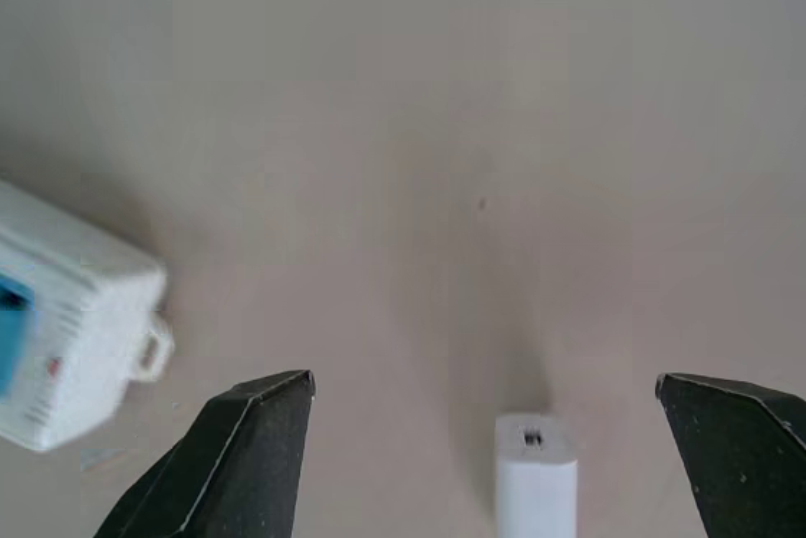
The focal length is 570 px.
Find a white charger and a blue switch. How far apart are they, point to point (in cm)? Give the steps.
White charger: pixel (536, 455), depth: about 16.3 cm
Blue switch: pixel (9, 297), depth: about 16.2 cm
Difference in the image plane: about 15.9 cm
Depth difference = 16.3 - 16.2 = 0.1 cm
Distance = sqrt(difference in the image plane^2 + depth difference^2) = sqrt(15.9^2 + 0.1^2) = 15.9 cm
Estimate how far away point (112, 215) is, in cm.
19.4
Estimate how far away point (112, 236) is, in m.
0.195
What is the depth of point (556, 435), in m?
0.174
